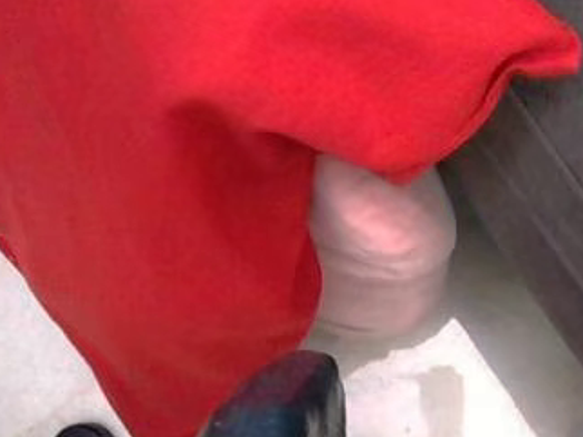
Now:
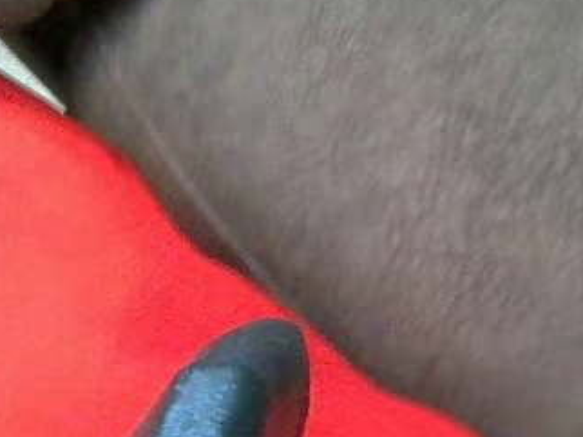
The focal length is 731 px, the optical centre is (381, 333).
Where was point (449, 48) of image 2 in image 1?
out of view
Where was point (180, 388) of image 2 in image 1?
on the gripper
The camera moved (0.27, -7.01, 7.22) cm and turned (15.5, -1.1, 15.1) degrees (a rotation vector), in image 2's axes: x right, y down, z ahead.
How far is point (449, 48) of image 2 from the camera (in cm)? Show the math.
Same point in image 1: out of view, so can't triangulate
Depth by eye ~ 18.0 cm
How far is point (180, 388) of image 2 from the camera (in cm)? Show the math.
Same point in image 1: it moves with the camera, so can't triangulate
Depth by eye ~ 7.3 cm
